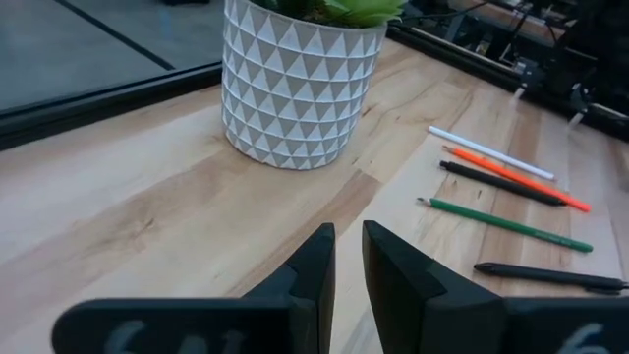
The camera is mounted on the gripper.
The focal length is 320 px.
**If I wanted my jaws lined up with the green pencil, how far would I slide sideways?**
10.0 cm to the right

**Find the left/right offset of the black pen at pixel [453, 167] relative to the tips of the gripper.**
13.9 cm to the right

